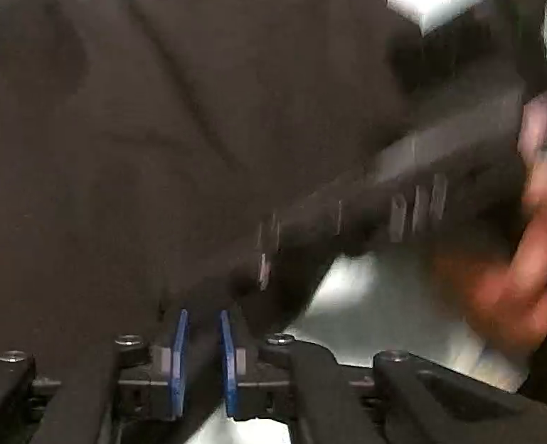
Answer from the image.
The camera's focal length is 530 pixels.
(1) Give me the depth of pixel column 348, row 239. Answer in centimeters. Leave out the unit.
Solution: 17.8
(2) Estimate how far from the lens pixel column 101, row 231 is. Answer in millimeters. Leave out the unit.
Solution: 209
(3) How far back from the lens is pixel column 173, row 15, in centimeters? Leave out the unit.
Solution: 31.7
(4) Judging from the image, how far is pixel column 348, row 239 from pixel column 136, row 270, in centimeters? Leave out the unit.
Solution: 8.3
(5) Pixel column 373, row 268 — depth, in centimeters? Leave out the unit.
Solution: 25.4
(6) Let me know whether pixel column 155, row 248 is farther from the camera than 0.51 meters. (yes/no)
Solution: no
